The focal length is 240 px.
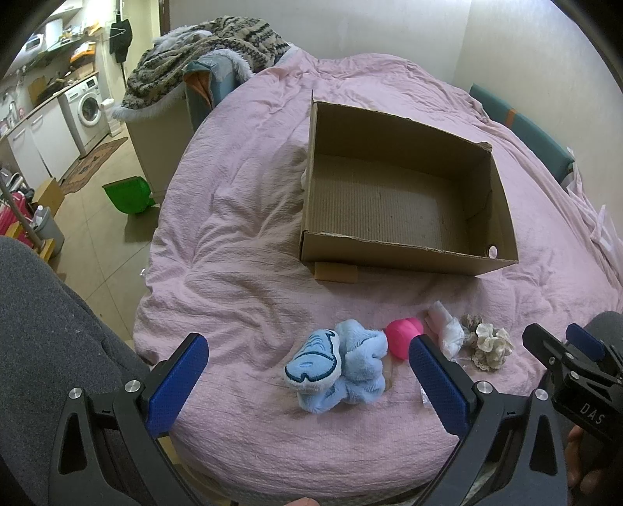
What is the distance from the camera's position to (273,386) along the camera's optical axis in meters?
0.210

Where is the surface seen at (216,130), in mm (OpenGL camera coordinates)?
(-178, 260, -388)

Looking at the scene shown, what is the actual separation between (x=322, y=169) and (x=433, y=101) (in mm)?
1122

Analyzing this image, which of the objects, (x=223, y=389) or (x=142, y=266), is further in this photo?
(x=142, y=266)

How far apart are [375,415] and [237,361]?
5.86 inches

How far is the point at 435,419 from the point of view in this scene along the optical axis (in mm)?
174

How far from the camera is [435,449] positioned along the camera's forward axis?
150mm

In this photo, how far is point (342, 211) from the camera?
1.070 feet

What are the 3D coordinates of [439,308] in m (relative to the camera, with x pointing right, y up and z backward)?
(0.152, -0.051, -0.248)

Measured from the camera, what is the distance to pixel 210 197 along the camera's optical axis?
34.1 cm

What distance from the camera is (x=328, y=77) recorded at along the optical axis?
3.319ft

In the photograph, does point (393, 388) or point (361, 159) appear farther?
point (361, 159)

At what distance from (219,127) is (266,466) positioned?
52.5 centimetres

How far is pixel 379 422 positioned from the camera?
0.186 meters

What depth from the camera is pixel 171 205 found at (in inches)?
12.72

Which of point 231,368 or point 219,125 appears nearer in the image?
point 231,368

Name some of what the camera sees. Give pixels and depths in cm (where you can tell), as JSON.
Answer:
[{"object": "blue plush toy", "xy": [337, 366], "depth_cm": 17.0}, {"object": "patterned knit blanket", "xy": [201, 51]}, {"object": "washing machine", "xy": [92, 107]}]
